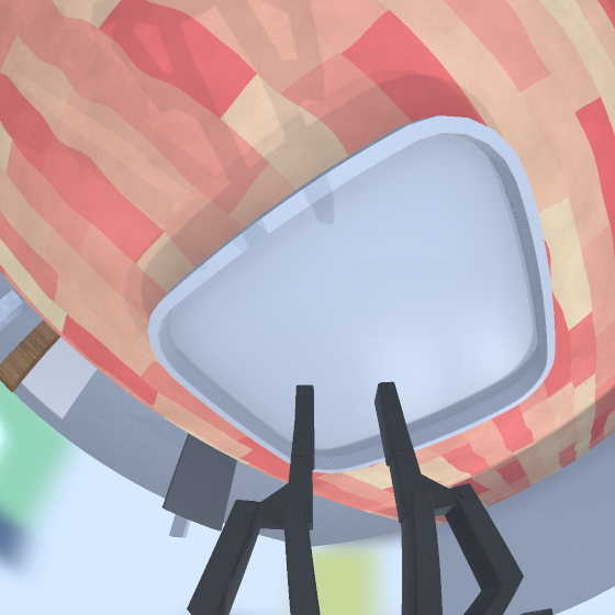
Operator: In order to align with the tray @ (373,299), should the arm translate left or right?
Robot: I'd say right.
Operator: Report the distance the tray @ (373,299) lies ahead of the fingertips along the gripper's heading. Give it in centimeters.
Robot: 5.7 centimeters.
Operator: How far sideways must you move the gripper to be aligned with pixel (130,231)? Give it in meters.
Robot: 0.125 meters left or so.
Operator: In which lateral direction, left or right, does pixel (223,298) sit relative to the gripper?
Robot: Hmm, left.
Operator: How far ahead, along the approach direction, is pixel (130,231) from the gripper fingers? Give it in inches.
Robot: Estimated 2.7 inches.
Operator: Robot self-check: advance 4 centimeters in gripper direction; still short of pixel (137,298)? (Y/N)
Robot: Y
